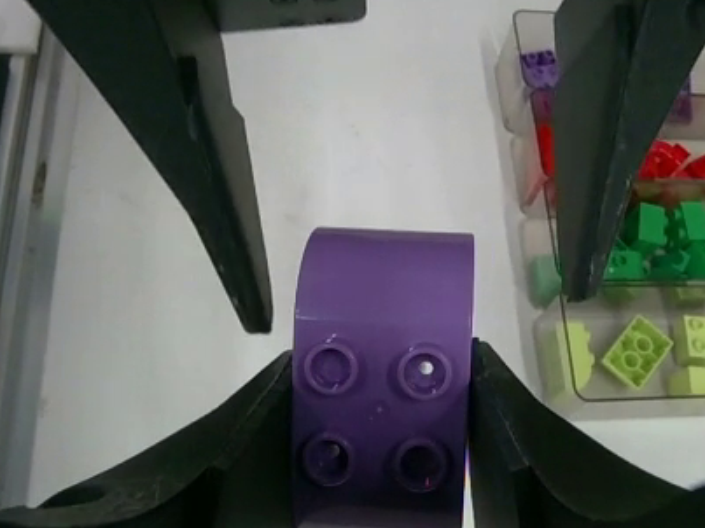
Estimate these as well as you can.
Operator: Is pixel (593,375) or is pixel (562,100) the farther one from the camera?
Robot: pixel (593,375)
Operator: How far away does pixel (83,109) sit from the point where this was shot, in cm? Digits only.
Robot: 54.3
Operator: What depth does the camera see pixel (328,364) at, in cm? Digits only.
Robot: 12.4
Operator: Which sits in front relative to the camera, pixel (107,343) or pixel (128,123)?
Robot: pixel (128,123)
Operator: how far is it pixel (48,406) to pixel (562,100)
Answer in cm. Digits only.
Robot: 39.0
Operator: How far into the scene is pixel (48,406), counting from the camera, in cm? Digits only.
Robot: 44.8
